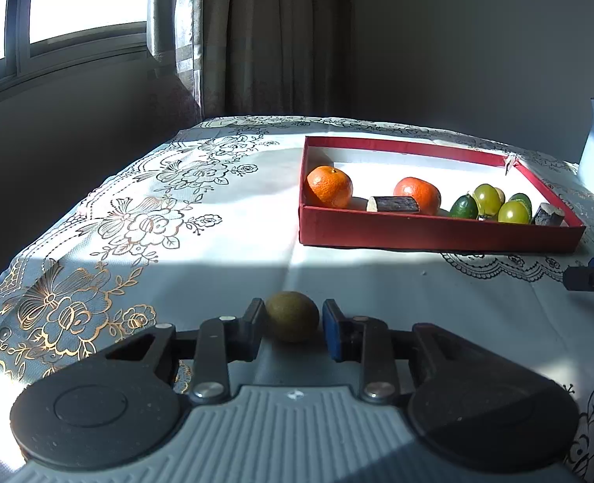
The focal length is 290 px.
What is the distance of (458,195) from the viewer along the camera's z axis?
0.30 metres

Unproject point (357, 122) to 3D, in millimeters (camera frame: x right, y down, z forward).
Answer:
(131, -253, 578)

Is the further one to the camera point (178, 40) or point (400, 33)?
point (400, 33)

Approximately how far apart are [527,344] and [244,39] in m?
0.78

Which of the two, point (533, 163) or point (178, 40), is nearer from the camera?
point (533, 163)

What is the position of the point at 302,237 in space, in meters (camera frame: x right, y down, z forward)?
(0.004, -0.003, 0.221)

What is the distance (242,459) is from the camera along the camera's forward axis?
41 mm

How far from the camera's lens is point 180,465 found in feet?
0.12

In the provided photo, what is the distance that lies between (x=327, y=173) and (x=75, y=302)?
8.96 inches

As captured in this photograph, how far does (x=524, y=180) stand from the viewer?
314 millimetres

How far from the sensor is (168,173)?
0.34 meters

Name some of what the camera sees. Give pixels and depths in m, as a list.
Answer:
- small brown-green round fruit (292,316): 0.143 m
- red tray (440,232): 0.206 m

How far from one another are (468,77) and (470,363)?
135.1 centimetres

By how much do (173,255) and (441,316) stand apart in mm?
197

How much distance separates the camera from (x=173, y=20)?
0.52m

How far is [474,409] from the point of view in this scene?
0.153ft

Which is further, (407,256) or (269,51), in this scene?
(269,51)

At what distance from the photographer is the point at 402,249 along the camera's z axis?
0.722 ft
